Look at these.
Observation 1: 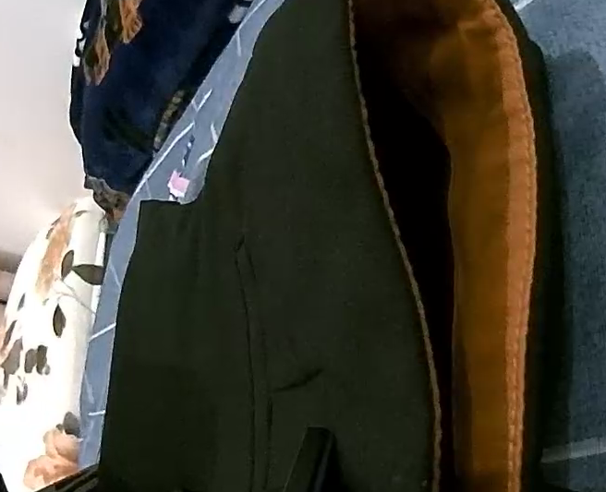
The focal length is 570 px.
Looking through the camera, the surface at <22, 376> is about 919 millimeters away.
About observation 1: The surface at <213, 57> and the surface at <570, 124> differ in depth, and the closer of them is the surface at <570, 124>.
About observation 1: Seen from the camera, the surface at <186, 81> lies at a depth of 558 millimeters.
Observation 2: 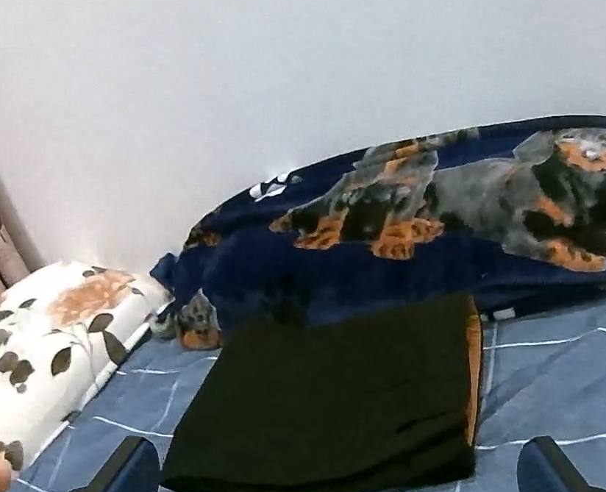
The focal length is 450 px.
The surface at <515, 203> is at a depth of 456 millimeters.
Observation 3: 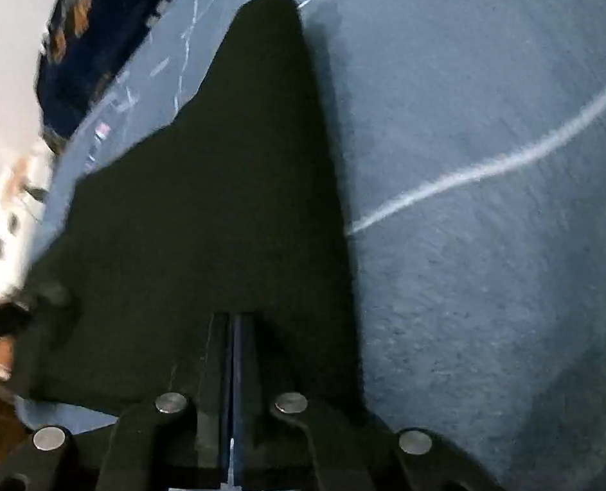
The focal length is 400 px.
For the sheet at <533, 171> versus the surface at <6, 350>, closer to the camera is the sheet at <533, 171>.
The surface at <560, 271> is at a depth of 69 millimeters.
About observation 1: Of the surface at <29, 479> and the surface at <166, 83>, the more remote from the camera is the surface at <29, 479>.
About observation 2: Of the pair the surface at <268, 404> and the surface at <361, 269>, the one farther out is the surface at <361, 269>.
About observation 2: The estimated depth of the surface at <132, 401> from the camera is 602 millimeters.
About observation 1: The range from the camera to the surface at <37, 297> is 983 millimeters.
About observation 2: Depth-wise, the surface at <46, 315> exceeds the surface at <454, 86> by 181 millimeters.
